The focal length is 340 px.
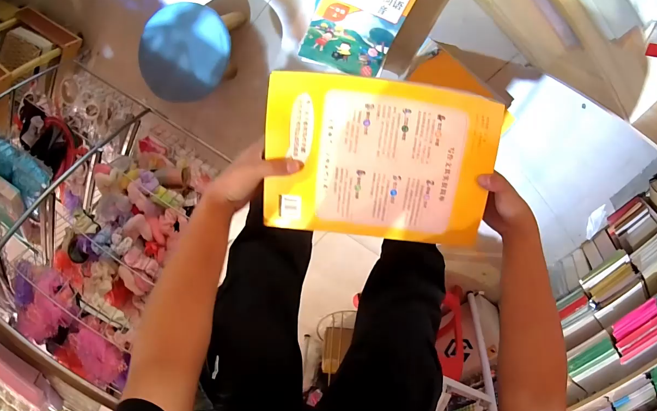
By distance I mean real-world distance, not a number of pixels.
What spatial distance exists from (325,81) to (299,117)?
0.183 ft

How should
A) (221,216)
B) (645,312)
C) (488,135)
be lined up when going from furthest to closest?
(645,312) > (221,216) > (488,135)

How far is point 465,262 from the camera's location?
121.9cm

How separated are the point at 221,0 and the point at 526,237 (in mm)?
922

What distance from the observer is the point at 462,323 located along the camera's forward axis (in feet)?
4.04

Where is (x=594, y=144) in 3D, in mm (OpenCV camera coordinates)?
(904, -250, 880)

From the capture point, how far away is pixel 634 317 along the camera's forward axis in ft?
2.35

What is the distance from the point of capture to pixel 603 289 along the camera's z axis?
88.6cm

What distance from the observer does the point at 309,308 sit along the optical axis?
1.62 m

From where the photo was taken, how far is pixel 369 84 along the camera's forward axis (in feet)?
1.29

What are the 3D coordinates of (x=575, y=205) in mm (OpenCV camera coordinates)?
(932, -33, 1025)

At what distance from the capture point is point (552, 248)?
45.80 inches

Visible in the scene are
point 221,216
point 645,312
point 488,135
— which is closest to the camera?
point 488,135

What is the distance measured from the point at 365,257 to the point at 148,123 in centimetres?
91.3

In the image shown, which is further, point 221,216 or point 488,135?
point 221,216

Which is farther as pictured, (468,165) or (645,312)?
(645,312)

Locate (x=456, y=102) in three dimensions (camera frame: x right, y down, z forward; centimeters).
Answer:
(15.6, -13.3, 38.4)

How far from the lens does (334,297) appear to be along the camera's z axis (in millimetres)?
1486

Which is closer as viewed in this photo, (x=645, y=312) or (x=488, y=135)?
(x=488, y=135)

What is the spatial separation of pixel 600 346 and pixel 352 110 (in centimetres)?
112.4

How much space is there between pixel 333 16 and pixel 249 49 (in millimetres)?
312

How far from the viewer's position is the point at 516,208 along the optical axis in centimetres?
40.4

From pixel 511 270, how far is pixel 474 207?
0.341 feet
